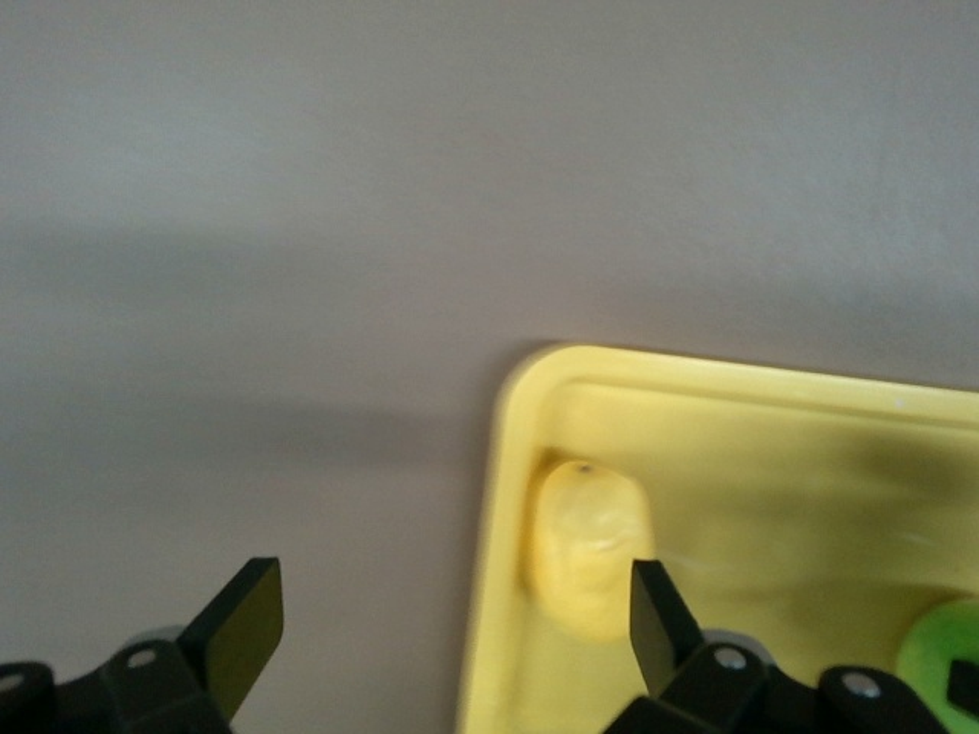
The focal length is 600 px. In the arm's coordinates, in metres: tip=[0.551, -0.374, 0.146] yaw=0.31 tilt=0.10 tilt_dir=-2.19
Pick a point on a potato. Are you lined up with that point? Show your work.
Potato: pixel (585, 546)
Going straight down, the gripper lands at: (492, 467)
Offset right in the picture: about 0.042 m
Offset up in the picture: about -0.027 m
Picture right, in the arm's axes = (cos(yaw), sin(yaw)) = (cos(0.31), sin(0.31)) = (0.952, 0.305)
Picture up, in the arm's axes = (-sin(yaw), cos(yaw)) = (-0.305, 0.952)
Move = offset right * picture right + offset up * picture up = 0.042 * (0.952, 0.305) + (-0.027) * (-0.305, 0.952) = (0.048, -0.013) m
Goal = tip + move = (0.551, -0.374) + (0.048, -0.013) = (0.599, -0.387) m
Length of the move = sqrt(0.048^2 + (-0.013)^2) = 0.050 m
Lined up (within 0.02 m)? 0.050 >= 0.02, so no
